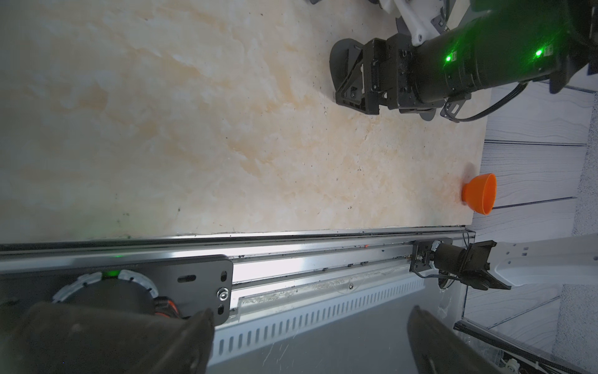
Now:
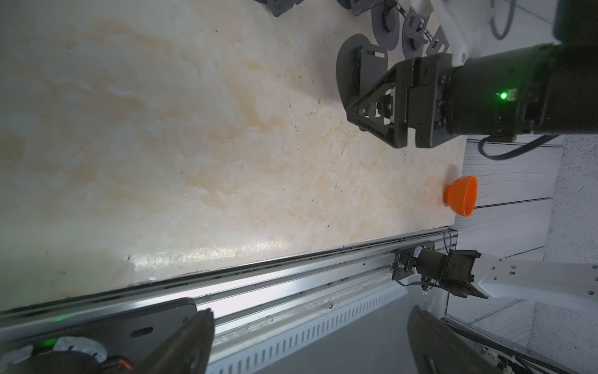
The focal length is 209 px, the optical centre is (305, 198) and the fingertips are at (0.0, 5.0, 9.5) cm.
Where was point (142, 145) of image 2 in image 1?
[197, 109]
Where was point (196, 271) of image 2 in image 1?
[233, 232]
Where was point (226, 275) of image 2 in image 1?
[257, 242]
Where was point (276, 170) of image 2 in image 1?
[305, 146]
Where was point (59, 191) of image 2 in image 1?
[130, 141]
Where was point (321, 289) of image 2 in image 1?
[342, 269]
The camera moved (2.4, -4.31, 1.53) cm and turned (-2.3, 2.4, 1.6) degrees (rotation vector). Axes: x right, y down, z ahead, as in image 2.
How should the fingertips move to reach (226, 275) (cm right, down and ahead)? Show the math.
In image 1: (257, 242)
Lens distortion: small
Corrected for the turn = (257, 242) rotated by (2.3, -2.4, -1.6) degrees = (249, 235)
Disparity in y = 235 - 275 = -40 px
Pixels from centre = 235 - 198 = 37 px
Depth = (focal length * move down - pixels from centre * move ahead) / disparity = (209 * (-4.31) - 37 * 1.53) / (-40) = (-900.79 - 56.61) / (-40) = -957.4 / (-40) = 23.9 cm
Right of the camera ≈ -9.1 cm
Down from the camera ≈ 8.3 cm
Offset = (right, down, depth) - fingertips = (-9.1, 8.3, 23.9) - (0.0, 5.0, 9.5) = (-9.1, 3.3, 14.4) cm
Between the fingers? no
